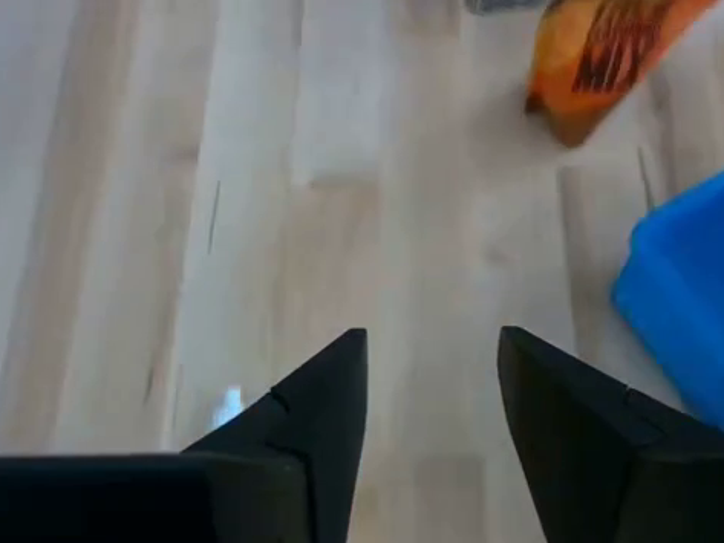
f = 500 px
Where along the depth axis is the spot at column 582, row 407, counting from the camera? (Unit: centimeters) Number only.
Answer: 6.9
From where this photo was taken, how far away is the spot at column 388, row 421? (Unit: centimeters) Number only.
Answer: 20.9
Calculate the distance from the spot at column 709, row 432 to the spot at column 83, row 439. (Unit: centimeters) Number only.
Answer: 22.4
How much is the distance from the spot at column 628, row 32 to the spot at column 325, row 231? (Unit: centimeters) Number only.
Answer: 15.2
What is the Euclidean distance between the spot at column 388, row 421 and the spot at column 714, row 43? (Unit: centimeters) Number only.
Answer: 26.8
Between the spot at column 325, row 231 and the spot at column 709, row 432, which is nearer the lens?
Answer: spot at column 709, row 432
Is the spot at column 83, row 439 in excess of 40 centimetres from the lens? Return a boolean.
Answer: False
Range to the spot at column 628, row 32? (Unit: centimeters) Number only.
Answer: 19.1
